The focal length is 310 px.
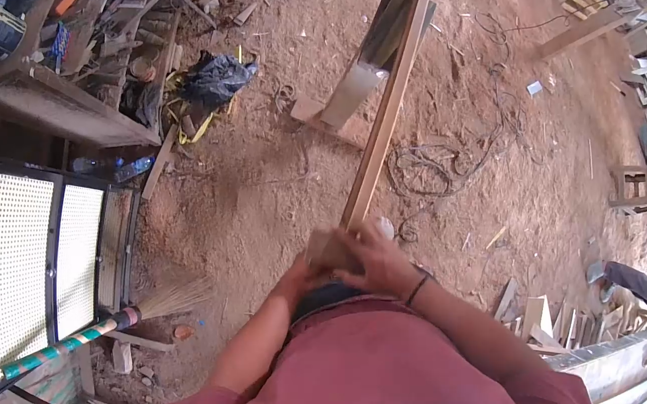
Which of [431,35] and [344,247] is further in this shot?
[431,35]

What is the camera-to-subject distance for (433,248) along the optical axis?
145.3 centimetres

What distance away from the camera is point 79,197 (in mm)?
773

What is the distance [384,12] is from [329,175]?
852mm

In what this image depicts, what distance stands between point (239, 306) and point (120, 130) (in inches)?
37.80

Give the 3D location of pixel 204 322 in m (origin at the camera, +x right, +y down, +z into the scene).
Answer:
(-0.576, 0.571, 1.331)

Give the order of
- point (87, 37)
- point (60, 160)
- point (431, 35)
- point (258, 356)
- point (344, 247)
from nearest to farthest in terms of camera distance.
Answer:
point (258, 356)
point (344, 247)
point (87, 37)
point (60, 160)
point (431, 35)

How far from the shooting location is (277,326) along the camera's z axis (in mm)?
504

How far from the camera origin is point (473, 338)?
379 millimetres

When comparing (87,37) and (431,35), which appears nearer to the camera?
(87,37)

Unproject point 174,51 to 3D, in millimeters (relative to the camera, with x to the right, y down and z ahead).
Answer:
(-728, -790, 1294)

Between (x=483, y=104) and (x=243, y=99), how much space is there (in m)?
1.28

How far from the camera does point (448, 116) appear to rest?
1.51 metres

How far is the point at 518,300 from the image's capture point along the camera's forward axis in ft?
4.91

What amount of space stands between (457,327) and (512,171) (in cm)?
148.9

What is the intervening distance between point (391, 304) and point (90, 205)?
99.6 centimetres

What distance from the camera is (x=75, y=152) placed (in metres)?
1.18

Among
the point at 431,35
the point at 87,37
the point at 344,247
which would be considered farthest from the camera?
the point at 431,35

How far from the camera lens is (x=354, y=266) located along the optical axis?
0.52m

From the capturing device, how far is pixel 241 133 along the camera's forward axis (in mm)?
1401

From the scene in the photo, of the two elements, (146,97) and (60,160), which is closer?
(146,97)

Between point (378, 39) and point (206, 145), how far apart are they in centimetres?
98.7

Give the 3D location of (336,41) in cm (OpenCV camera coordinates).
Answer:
(7.7, -85.1, 147.3)
